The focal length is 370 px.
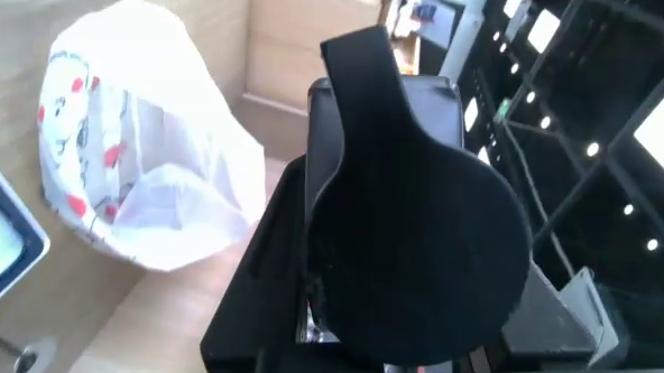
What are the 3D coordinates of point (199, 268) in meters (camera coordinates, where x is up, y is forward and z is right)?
(-0.133, 0.599, -0.216)

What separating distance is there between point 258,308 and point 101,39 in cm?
31.5

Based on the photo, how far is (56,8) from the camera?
28.8cm

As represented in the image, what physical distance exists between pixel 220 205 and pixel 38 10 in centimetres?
32.0

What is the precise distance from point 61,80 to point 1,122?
5.1 centimetres

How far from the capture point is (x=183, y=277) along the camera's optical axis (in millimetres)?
577

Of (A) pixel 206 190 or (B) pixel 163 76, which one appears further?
(A) pixel 206 190

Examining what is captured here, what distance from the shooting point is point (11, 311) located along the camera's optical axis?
33.4 centimetres

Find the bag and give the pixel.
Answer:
(147, 178)

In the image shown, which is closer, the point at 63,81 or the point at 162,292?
the point at 63,81

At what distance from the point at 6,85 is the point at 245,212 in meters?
0.31

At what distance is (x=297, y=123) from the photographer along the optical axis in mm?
788

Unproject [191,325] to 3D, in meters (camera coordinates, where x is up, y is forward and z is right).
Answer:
(-0.197, 0.520, -0.199)

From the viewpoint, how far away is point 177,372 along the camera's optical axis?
48.1cm

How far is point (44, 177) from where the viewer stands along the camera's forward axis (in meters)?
0.32

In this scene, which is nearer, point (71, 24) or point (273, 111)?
point (71, 24)

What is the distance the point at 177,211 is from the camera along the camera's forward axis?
1.738 feet

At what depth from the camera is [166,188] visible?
1.717 feet
